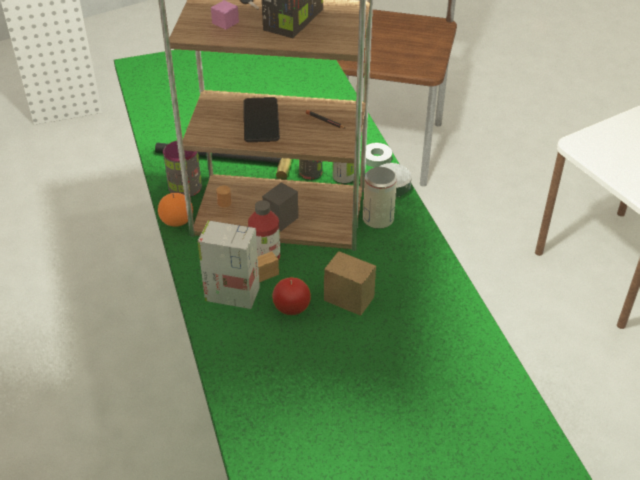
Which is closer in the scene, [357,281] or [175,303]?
[357,281]

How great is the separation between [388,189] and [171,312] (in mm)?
1210

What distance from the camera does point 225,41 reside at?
62.10 inches

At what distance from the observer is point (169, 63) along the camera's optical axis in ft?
5.243

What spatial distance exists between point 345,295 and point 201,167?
54.5 cm

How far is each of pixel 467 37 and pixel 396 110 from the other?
66.8 centimetres

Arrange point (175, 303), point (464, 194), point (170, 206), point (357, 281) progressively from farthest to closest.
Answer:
point (464, 194), point (175, 303), point (170, 206), point (357, 281)

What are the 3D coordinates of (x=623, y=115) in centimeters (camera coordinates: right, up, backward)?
(95.1, 39.0, -281.0)

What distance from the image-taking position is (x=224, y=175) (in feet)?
6.617

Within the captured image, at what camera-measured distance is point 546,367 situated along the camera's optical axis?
2664 millimetres

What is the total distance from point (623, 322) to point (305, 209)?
1.305 meters

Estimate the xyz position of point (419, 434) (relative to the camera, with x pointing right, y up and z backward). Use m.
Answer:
(0.170, -0.332, -1.529)

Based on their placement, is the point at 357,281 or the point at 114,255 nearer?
the point at 357,281

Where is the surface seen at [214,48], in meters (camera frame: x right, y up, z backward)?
(-0.185, 0.336, -1.571)

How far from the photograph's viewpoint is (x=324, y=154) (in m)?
1.708

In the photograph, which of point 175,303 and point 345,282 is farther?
point 175,303

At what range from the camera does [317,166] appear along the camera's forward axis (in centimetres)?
200.1

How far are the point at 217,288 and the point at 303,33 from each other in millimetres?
505

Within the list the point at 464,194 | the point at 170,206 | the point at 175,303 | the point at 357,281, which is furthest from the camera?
the point at 464,194

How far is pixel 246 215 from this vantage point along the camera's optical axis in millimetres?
1919

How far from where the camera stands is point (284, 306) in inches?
66.48

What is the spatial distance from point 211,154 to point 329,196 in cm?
30.5

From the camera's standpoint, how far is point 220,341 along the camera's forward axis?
1680mm
